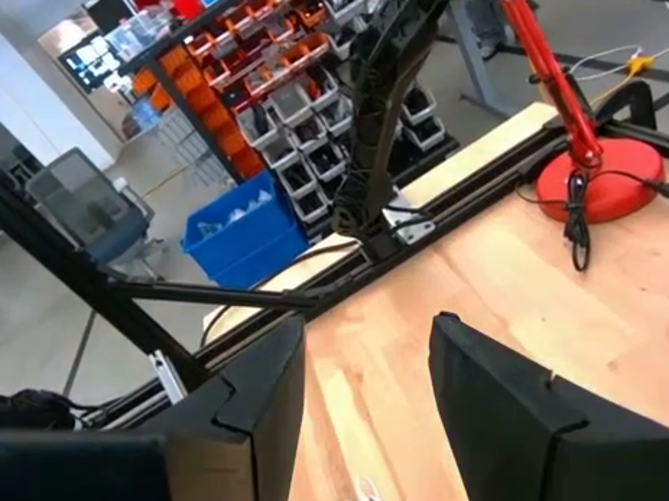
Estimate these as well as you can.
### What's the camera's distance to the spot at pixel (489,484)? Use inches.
3.0 in

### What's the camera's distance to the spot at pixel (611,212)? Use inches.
22.7 in

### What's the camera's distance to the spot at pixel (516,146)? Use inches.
29.9 in

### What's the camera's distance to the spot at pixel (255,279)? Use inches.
96.3 in

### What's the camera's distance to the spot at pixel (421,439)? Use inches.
19.5 in

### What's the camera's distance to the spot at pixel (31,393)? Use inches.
27.6 in

